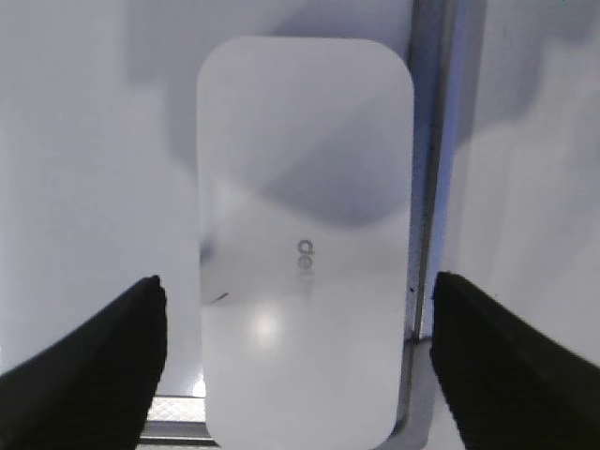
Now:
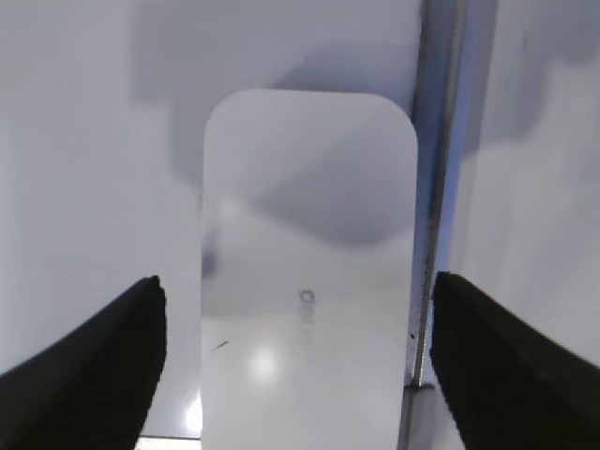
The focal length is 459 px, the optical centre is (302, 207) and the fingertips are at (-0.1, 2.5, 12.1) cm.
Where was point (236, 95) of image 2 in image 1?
[231, 46]
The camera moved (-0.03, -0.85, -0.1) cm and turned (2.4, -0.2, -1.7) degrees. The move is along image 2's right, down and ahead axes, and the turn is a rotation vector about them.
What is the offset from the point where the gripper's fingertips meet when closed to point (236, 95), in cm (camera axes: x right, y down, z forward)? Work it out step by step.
In image 1: (231, 46)
Lens distortion: small
Corrected for the turn = (231, 46) rotated by (-2.4, 0.2, 1.7) degrees = (238, 65)
Disparity in y = 65 − 95 = -30 px
Pixels from centre = 65 − 207 = -142 px
Depth = (focal length × move down − pixels from centre × move ahead) / disparity = (459 × (-0.85) − (-142) × (-0.1)) / (-30) = (-390.15 − 14.2) / (-30) = -404.35 / (-30) = 13.5 cm
Right of the camera = (x − centre x) × depth / focal length = (236 − 302) × 13.5 / 459 = -1.9 cm
Down from the camera = (y − centre y) × depth / focal length = (95 − 207) × 13.5 / 459 = -3.3 cm
Offset = (right, down, depth) − fingertips = (-1.9, -3.3, 13.5) − (-0.1, 2.5, 12.1) = (-1.8, -5.8, 1.4) cm
Between the fingers? no
